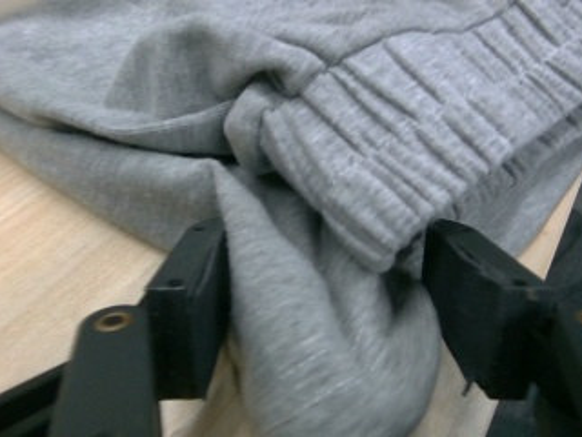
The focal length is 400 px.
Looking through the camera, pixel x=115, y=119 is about 4.1 inches away.
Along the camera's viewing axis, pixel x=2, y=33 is 5.4 inches out.
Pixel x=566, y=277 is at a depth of 9.7 inches.
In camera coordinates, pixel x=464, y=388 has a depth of 4.0 inches.
